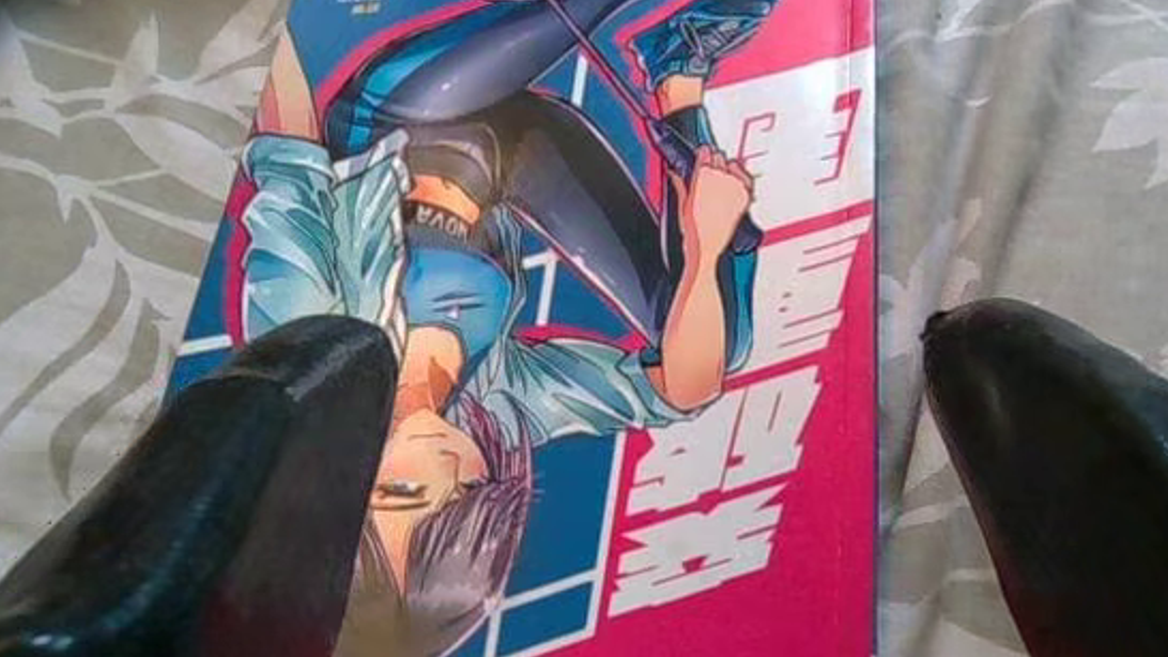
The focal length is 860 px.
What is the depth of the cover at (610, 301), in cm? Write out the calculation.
Actual size ≈ 13.0 cm
Opposite edges: (209, 261), (873, 328)
Size in pixels = √((873 - 209)² + (328 - 261)²) = 667 px
Depth = focal length · actual size / size in pixels = 860 · 13.0 / 667 = 16.8 cm
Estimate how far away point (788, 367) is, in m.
0.16
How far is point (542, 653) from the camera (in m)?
0.14
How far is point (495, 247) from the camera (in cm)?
17.1
